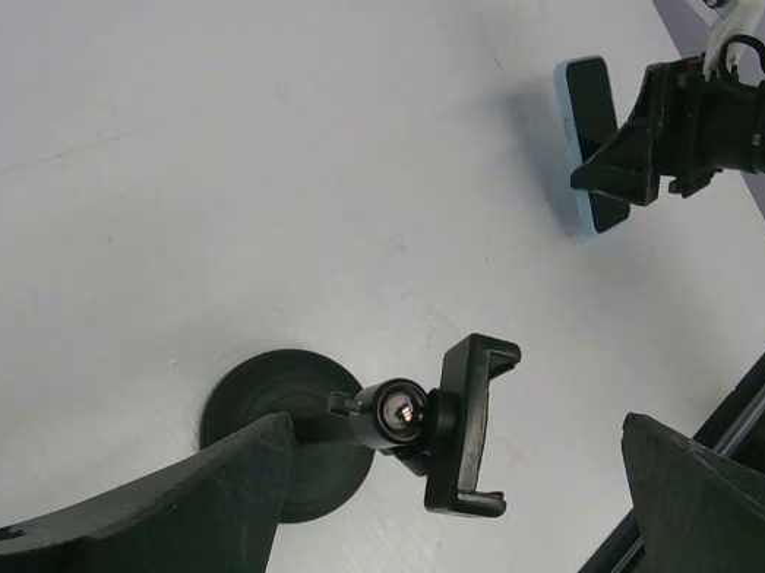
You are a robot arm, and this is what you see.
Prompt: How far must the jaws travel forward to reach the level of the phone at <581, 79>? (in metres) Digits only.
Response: 0.406

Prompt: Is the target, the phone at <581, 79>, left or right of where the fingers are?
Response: right

